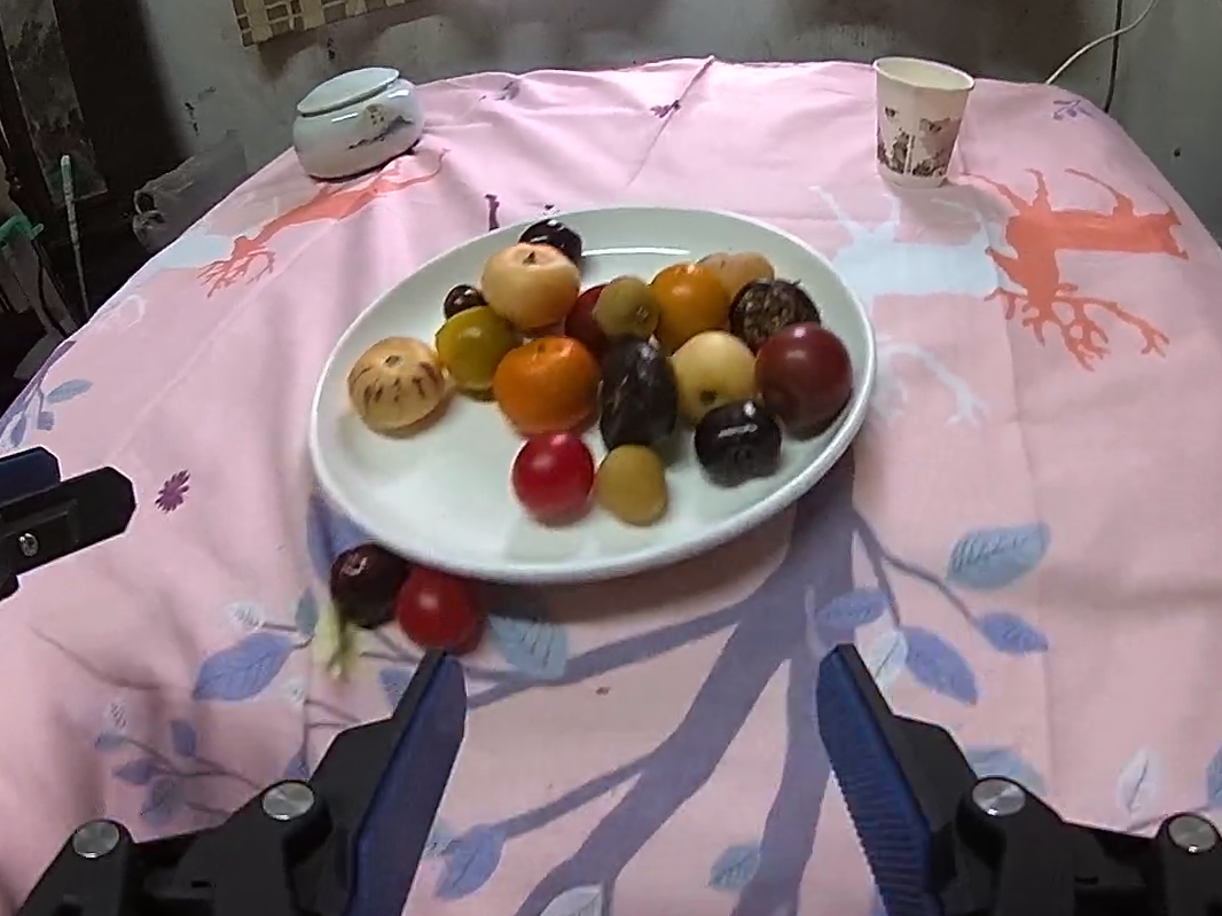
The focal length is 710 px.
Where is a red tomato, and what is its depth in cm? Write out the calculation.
Position in the image: (555, 470)
Edge pixels: (553, 433), (553, 523)
Size in the image = 523 - 433 = 90 px
Real size ≈ 3.3 cm
Depth = focal length * real size / size in the image = 710 * 3.3 / 90 = 26.0 cm
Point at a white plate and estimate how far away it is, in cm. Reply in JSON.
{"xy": [435, 495], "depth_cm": 28.9}
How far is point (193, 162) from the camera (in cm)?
93.3
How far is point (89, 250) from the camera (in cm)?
130.5
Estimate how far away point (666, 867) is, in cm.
18.6
